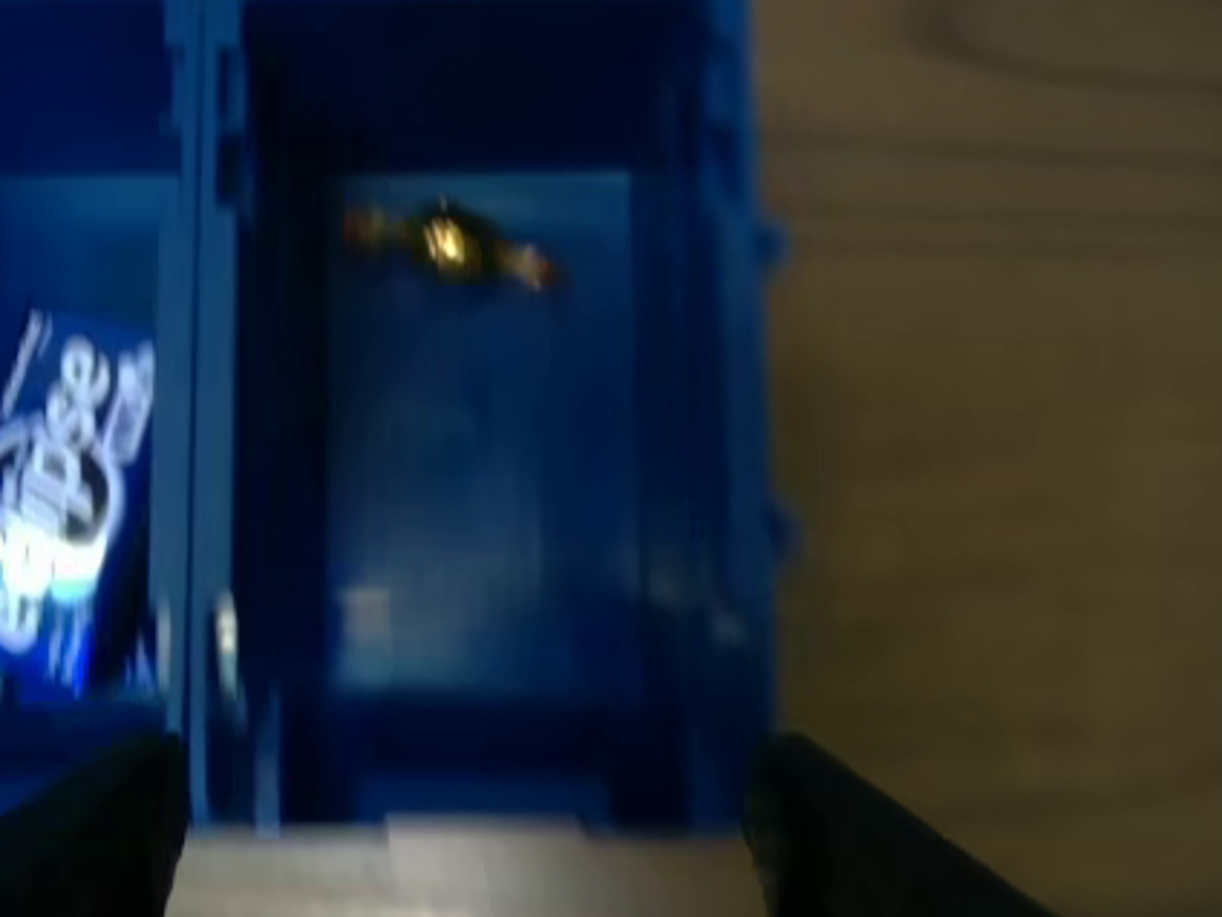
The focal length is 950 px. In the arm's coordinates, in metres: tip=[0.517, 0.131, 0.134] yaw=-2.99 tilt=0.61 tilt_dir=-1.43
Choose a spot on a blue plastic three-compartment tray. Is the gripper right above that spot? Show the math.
Blue plastic three-compartment tray: pixel (445, 575)
Spot straight below the gripper: (475, 628)
Offset right in the image: about -0.008 m
Offset up in the image: about 0.013 m
Image right, in the arm's axes = (cos(yaw), sin(yaw)) = (cos(-2.99), sin(-2.99)) = (-0.989, -0.151)
Image up, in the arm's axes = (-sin(yaw), cos(yaw)) = (0.151, -0.989)
Move = offset right * image right + offset up * image up = -0.008 * (-0.989, -0.151) + 0.013 * (0.151, -0.989) = (0.010, -0.012) m
Goal = tip + move = (0.517, 0.131) + (0.010, -0.012) = (0.527, 0.119) m
Length of the move = sqrt(0.010^2 + (-0.012)^2) = 0.016 m
Lined up (within 0.02 m)? 0.016 < 0.02, so yes
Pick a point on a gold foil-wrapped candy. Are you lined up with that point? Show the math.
Gold foil-wrapped candy: pixel (445, 237)
Spot straight below the gripper: (475, 628)
Offset right in the image: about -0.011 m
Offset up in the image: about 0.101 m
Image right, in the arm's axes = (cos(yaw), sin(yaw)) = (cos(-2.99), sin(-2.99)) = (-0.989, -0.151)
Image up, in the arm's axes = (-sin(yaw), cos(yaw)) = (0.151, -0.989)
Move = offset right * image right + offset up * image up = -0.011 * (-0.989, -0.151) + 0.101 * (0.151, -0.989) = (0.026, -0.098) m
Goal = tip + move = (0.517, 0.131) + (0.026, -0.098) = (0.543, 0.033) m
Length of the move = sqrt(0.026^2 + (-0.098)^2) = 0.101 m
Lined up (within 0.02 m)? 0.101 >= 0.02, so no
